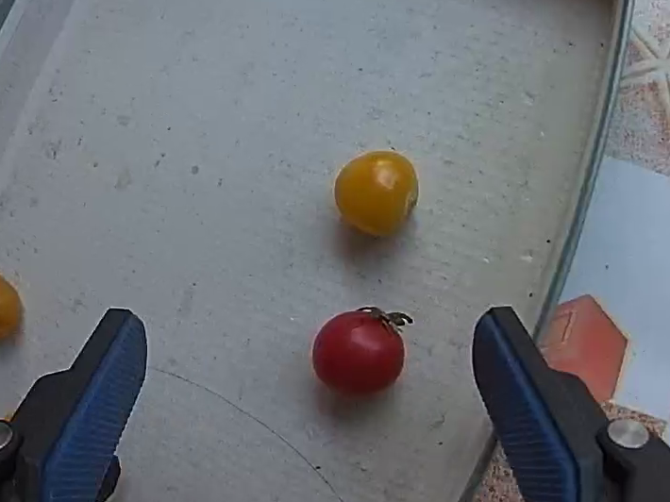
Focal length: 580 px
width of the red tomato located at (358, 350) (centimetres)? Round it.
2

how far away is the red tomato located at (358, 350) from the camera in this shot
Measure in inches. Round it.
5

